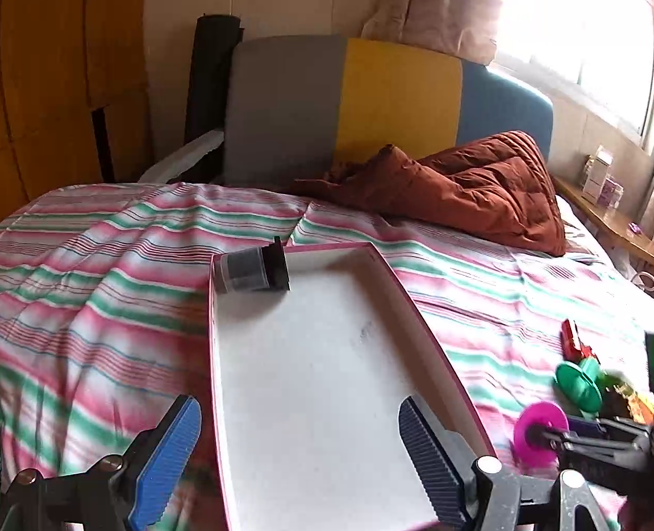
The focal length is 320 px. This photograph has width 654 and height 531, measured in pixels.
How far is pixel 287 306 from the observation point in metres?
0.32

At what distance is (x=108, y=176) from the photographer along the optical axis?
101.7cm

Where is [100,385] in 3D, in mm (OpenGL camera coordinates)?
(-199, -100, -217)

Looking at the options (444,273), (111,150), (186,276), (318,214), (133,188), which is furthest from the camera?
(111,150)

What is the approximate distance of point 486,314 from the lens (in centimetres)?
35.2

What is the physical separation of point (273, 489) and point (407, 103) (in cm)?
102.3

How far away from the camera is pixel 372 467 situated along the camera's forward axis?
0.645ft

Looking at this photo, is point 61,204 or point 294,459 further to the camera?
point 61,204

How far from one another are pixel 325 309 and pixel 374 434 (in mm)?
140

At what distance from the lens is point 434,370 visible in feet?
0.85

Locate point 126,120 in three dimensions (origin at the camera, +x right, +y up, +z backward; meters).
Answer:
(-0.808, 0.644, -1.057)

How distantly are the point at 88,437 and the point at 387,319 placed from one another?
30.0 cm

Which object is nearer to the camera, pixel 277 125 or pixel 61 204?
pixel 61 204

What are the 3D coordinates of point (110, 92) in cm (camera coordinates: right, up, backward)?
(-80.6, 72.0, -91.2)

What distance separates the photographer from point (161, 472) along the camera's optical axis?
68mm

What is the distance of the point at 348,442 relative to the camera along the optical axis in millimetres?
212

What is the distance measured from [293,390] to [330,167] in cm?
88.0

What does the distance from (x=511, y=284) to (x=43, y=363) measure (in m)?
0.60

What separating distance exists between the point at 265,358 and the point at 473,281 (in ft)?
0.97

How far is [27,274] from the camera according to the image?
0.33 metres

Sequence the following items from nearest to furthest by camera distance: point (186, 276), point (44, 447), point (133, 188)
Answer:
point (44, 447) → point (186, 276) → point (133, 188)

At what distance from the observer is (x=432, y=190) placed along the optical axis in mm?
465

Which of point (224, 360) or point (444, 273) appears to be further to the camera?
point (444, 273)
